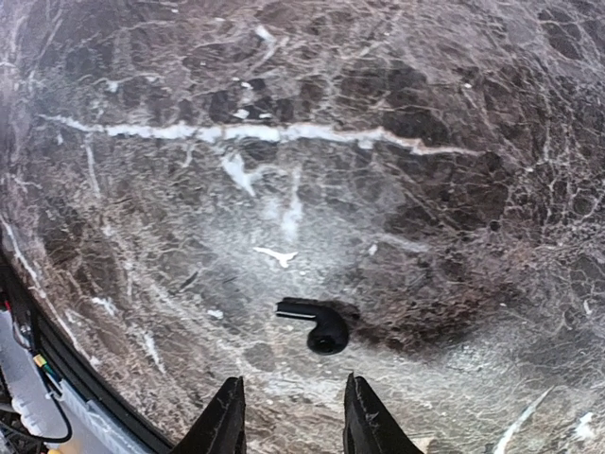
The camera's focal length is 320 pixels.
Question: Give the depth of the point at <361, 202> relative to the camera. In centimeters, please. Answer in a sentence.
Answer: The camera is separated from the point at <361, 202> by 10.8 centimeters.

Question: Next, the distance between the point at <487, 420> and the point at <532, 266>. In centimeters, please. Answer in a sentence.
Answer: Going straight from the point at <487, 420> to the point at <532, 266> covers 6.8 centimeters.

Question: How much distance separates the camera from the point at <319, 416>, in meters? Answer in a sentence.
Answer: In camera coordinates, the point at <319, 416> has a depth of 0.134 meters.

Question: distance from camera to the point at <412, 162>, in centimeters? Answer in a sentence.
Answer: From where the picture was taken, the point at <412, 162> is about 9.8 centimeters away.

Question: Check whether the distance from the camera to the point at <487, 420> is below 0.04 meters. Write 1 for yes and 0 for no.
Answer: 0

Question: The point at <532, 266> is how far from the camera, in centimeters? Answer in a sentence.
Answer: The camera is separated from the point at <532, 266> by 8.7 centimeters.

